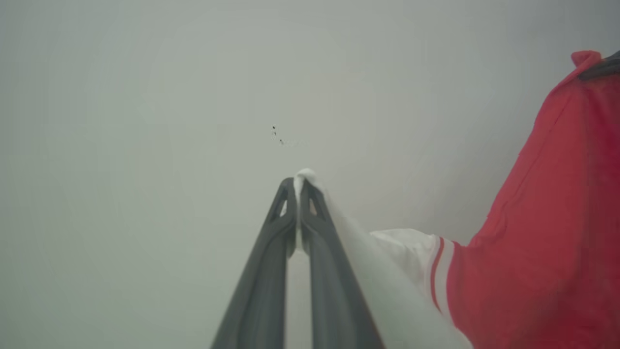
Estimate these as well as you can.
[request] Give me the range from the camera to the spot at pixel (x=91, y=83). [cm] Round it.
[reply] 44 cm
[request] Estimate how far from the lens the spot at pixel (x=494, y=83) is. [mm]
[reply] 496 mm
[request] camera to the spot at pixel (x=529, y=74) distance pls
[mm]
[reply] 507 mm
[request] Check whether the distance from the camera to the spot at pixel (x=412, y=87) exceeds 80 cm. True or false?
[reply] false
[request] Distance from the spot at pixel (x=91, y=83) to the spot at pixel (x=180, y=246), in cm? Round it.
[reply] 36 cm
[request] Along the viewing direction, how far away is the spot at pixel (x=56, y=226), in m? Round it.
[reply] 0.40 m
